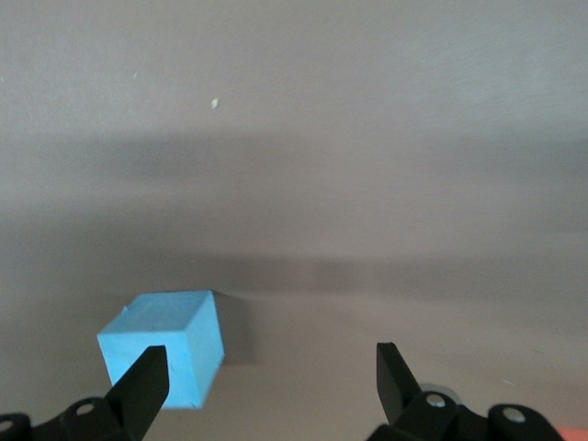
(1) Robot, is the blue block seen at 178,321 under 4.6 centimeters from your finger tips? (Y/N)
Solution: N
